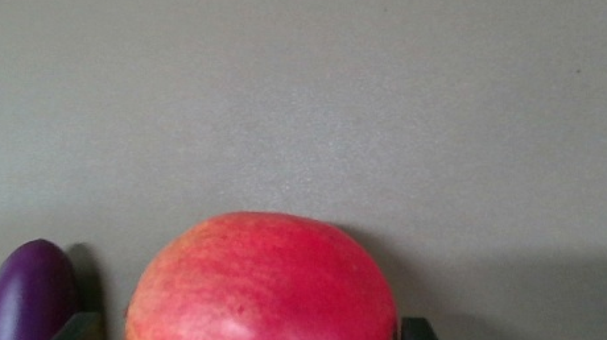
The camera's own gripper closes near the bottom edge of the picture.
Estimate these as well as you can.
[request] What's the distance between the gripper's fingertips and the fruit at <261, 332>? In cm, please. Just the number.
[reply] 4.3
